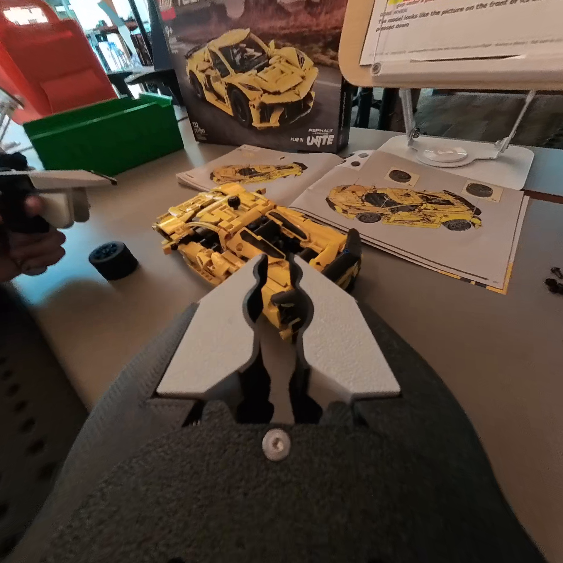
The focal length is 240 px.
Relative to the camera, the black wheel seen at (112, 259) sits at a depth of 11.0 in.
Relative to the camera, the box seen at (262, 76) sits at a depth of 17.3 in.
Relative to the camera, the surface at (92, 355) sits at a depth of 9.0 in.
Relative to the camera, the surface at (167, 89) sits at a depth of 41.9 in.
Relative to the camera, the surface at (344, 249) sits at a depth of 8.2 in.
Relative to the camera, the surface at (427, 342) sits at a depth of 7.8 in.
